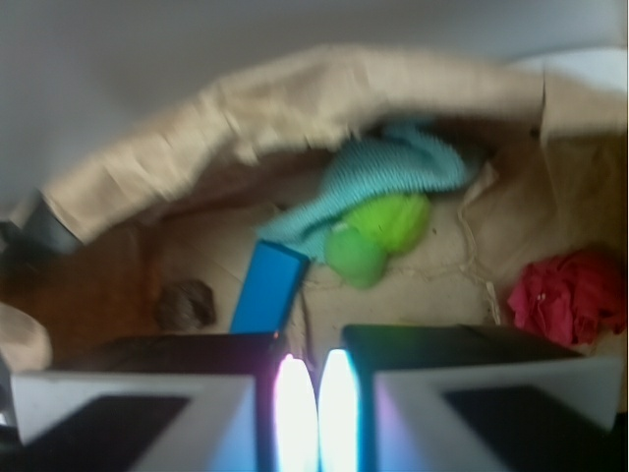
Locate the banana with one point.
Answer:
I can't tell, because I don't see any banana.
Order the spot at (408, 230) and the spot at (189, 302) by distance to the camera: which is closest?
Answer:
the spot at (408, 230)
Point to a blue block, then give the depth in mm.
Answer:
(267, 288), 234 millimetres
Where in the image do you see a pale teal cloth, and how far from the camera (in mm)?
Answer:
(393, 177), 165 millimetres
